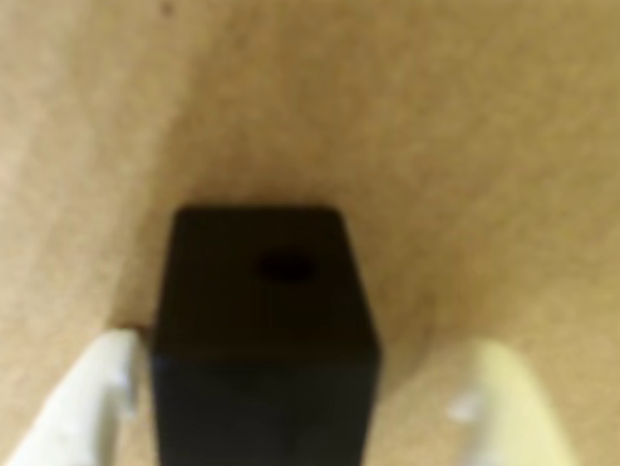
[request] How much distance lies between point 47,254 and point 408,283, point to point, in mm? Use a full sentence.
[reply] Between point 47,254 and point 408,283, the distance is 38 mm.
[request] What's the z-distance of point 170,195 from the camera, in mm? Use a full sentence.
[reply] In camera coordinates, point 170,195 has a depth of 104 mm.
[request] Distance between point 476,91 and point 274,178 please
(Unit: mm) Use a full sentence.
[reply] As the crow flies, point 476,91 to point 274,178 is 21 mm.
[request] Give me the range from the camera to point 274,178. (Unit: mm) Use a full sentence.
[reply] Point 274,178 sits 104 mm from the camera.
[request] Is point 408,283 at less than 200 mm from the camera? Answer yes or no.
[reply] yes
